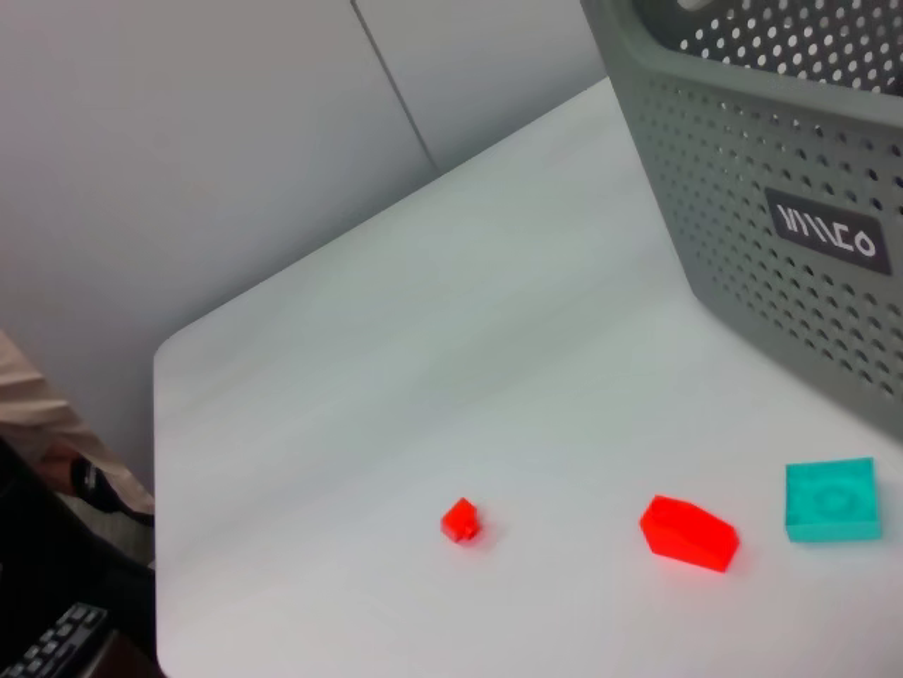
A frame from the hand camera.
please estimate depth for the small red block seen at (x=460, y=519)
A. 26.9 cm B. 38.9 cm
B
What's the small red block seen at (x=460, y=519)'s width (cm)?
1.8 cm
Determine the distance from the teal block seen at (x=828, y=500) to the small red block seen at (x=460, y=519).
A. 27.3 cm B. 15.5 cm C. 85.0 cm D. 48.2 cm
B
